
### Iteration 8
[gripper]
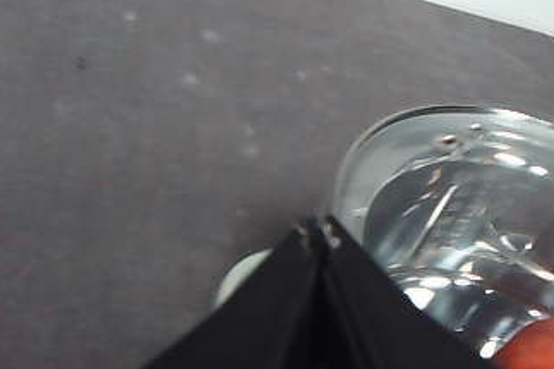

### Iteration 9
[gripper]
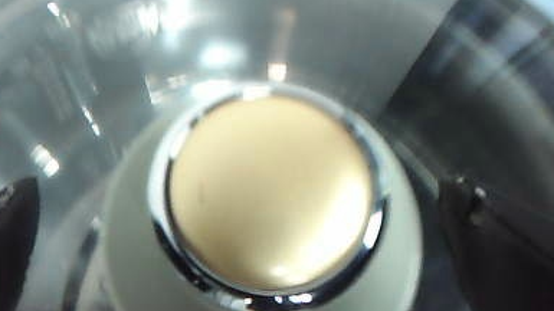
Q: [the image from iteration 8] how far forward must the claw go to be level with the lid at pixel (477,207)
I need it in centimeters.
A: 20.8 centimetres
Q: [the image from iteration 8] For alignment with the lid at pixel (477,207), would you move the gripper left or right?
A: right
